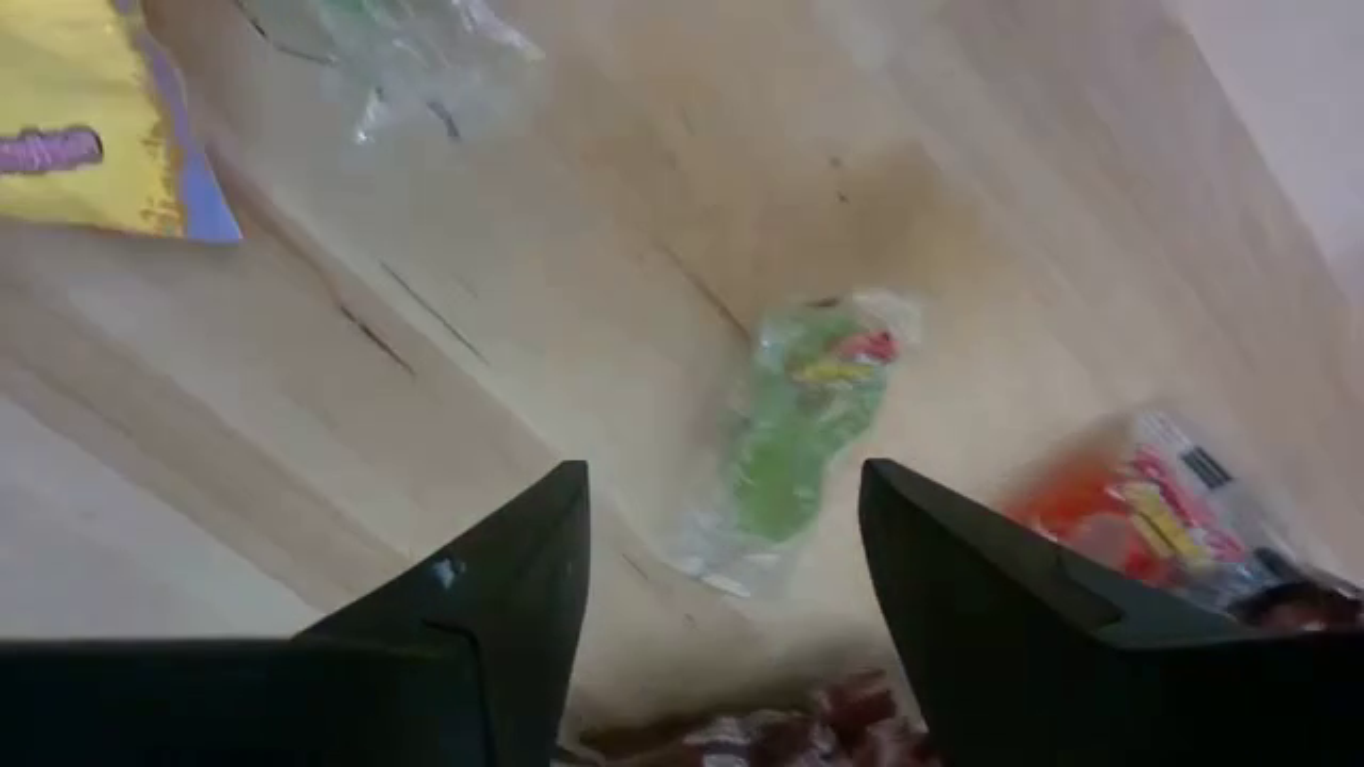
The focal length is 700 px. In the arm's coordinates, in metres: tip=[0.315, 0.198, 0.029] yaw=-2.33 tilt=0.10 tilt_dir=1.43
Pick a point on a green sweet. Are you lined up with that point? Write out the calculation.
Green sweet: pixel (793, 435)
Where the gripper would land: (745, 411)
Offset right in the picture ≈ 0.010 m
Offset up in the picture ≈ -0.003 m
Picture right, in the arm's axes = (cos(yaw), sin(yaw)) = (cos(-2.33), sin(-2.33)) = (-0.688, -0.725)
Picture up, in the arm's axes = (-sin(yaw), cos(yaw)) = (0.725, -0.688)
Move = offset right × picture right + offset up × picture up = 0.010 × (-0.688, -0.725) + (-0.003) × (0.725, -0.688) = (-0.009, -0.005) m
New position = tip + move = (0.315, 0.198) + (-0.009, -0.005) = (0.306, 0.193) m
Length of the move = √((-0.009)² + (-0.005)²) = 0.010 m
Lined up (within 0.02 m)? 0.010 < 0.02, so yes
